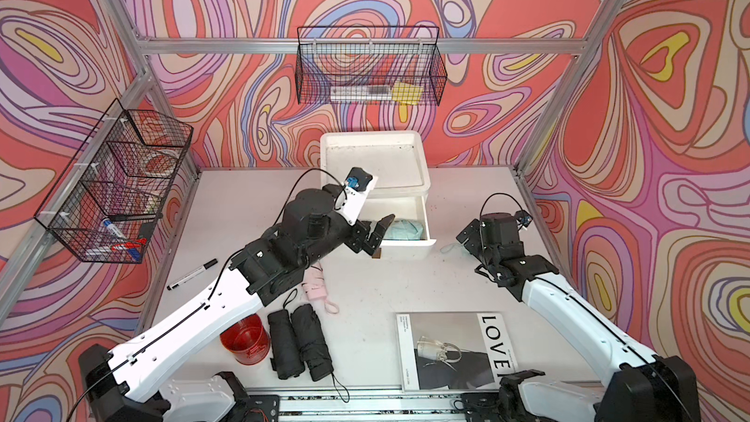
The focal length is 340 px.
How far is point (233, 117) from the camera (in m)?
1.107
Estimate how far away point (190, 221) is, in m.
1.092
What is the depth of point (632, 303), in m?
0.790
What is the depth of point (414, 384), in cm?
75.3
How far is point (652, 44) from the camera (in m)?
0.732
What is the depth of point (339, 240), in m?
0.563
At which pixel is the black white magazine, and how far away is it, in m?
(436, 351), 0.796 m
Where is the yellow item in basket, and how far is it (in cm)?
(406, 92), 92.4 cm
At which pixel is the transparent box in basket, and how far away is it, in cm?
(371, 92), 83.8 cm
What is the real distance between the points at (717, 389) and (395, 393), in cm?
58.6
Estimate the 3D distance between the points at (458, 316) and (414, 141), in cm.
46.4
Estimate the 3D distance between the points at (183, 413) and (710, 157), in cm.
100.2
